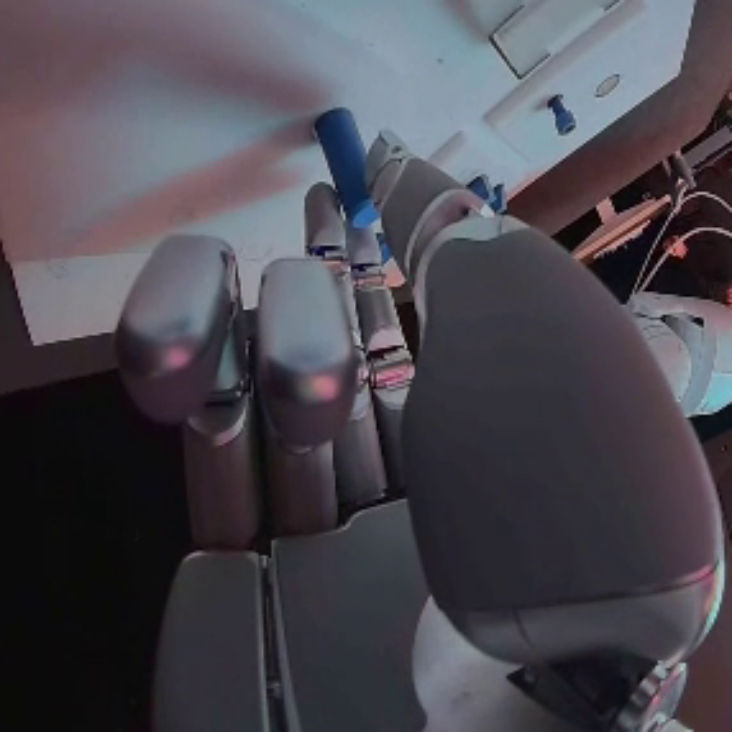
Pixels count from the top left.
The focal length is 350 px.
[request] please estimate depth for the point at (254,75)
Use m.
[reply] 0.102 meters, roughly.
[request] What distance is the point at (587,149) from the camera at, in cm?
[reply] Maybe 27.6 centimeters.
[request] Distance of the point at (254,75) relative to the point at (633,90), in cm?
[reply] My estimate is 28.8 centimeters.
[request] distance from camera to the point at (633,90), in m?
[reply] I'd say 0.182 meters.
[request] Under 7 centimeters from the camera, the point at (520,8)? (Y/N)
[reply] N
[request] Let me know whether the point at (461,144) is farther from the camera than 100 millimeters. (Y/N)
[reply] Y
